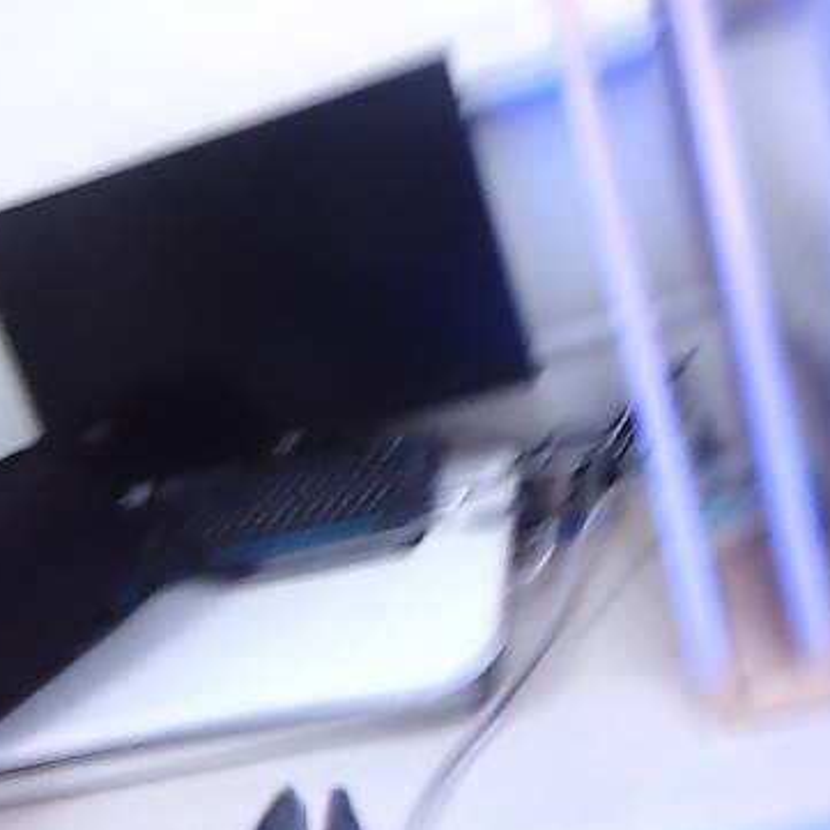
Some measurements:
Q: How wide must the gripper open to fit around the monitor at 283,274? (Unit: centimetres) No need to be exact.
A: 30 centimetres
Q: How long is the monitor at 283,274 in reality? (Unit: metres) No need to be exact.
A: 0.53 metres
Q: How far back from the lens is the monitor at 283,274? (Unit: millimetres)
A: 1040 millimetres
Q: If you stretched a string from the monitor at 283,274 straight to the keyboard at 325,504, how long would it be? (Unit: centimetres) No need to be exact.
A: 23 centimetres
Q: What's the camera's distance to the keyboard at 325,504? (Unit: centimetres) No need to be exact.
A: 103 centimetres
